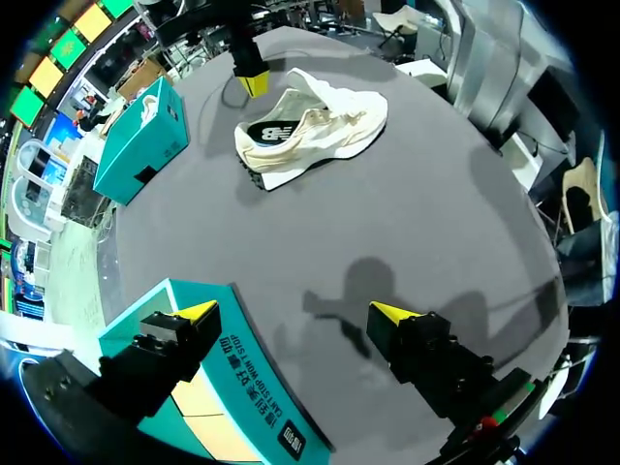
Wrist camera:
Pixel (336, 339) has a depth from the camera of 266 millimetres.
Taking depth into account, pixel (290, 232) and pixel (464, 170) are 348 millimetres apart.
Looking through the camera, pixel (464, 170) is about 286 millimetres away.
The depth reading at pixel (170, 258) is 367 millimetres.
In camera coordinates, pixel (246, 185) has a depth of 371 millimetres.
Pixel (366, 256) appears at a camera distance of 291 millimetres.
